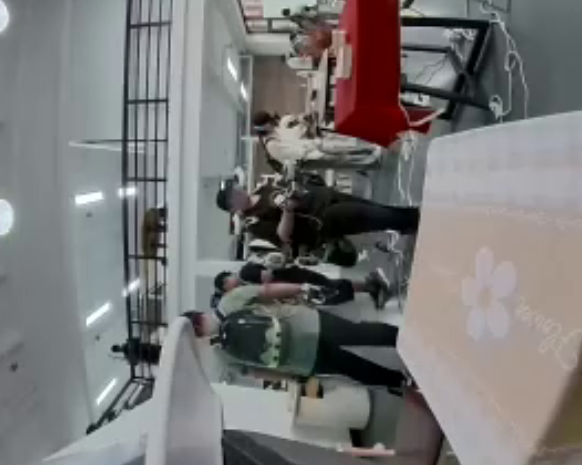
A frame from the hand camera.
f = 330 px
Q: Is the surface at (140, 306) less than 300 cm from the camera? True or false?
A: false
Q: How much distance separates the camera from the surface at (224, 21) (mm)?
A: 5436 mm
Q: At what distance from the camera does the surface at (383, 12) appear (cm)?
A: 148.4 cm
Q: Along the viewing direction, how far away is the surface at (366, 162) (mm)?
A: 3795 mm
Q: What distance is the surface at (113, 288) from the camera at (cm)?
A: 573.7 cm
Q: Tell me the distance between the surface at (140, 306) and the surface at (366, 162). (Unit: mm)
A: 4682 mm
